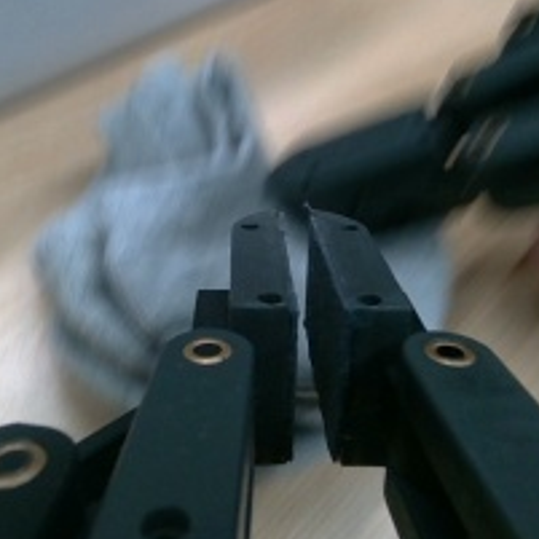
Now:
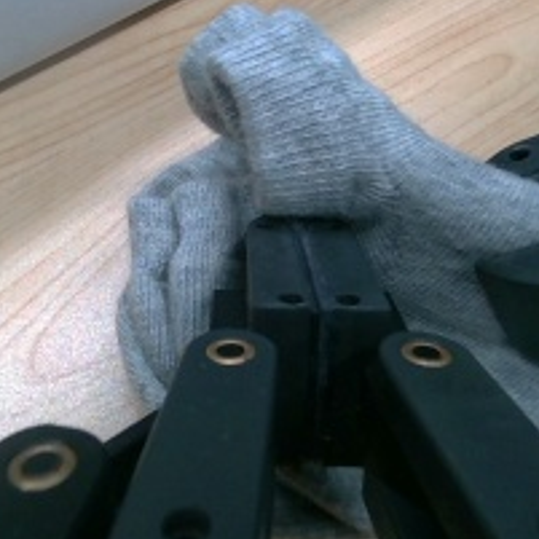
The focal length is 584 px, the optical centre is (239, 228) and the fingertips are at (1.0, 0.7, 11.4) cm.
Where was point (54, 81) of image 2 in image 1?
[46, 116]
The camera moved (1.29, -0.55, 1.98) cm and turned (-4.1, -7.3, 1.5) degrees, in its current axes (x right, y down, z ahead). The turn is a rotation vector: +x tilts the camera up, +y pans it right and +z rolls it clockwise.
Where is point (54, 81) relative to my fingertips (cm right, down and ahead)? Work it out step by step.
Same point in image 1: (46, 116)
Lens distortion: small
Without the rotation = (46, 116) rotated by (4.1, 7.3, -1.5) degrees = (120, 81)
Shift in x = 120 - 54 = 66 px
Pixels from centre = 120 - 239 = -119 px
Depth = (focal length * move right - pixels from centre * move ahead) / shift = (584 * 1.29 - (-119) * 1.98) / 66 = (753.36 - (-235.62)) / 66 = 988.98 / 66 = 15.0 cm
Right of the camera = (x - centre x) * depth / focal length = (54 - 239) * 15.0 / 584 = -4.8 cm
Down from the camera = (y - centre y) * depth / focal length = (81 - 228) * 15.0 / 584 = -3.8 cm
Offset = (right, down, depth) - fingertips = (-4.8, -3.8, 15.0) - (1.0, 0.7, 11.4) = (-5.8, -4.5, 3.6) cm
If I closed now, would that point be between the fingertips? no
